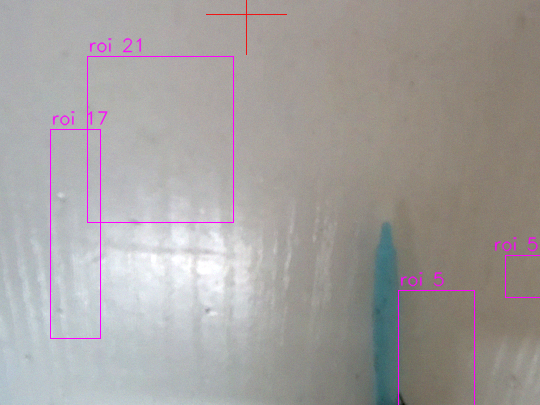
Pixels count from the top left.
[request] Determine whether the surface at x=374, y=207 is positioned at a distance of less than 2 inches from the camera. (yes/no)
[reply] no
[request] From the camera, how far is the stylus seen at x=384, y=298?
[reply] about 3.6 inches
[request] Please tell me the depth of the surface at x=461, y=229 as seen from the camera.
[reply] about 3.3 inches
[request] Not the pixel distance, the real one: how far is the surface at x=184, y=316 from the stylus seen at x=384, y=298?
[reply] about 1.7 inches
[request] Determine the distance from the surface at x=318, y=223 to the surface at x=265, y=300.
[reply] about 0.8 inches
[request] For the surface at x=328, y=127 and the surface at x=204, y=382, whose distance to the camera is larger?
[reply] the surface at x=204, y=382
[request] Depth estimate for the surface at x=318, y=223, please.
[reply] about 3.5 inches
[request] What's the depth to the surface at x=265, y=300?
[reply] about 3.8 inches
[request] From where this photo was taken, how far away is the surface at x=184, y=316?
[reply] about 4.0 inches
